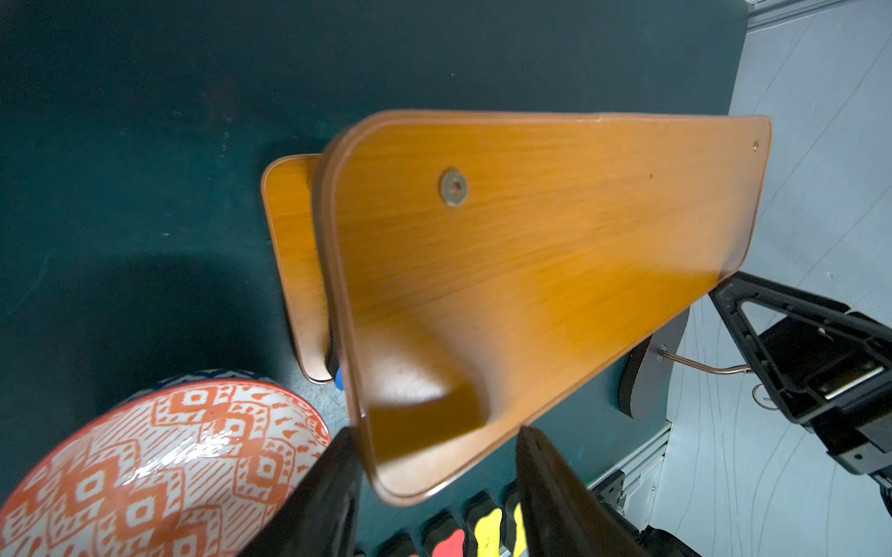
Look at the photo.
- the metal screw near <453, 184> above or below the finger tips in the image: above
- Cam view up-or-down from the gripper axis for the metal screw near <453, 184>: up
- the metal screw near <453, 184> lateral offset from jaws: 3mm right
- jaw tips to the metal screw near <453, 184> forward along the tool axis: 14mm
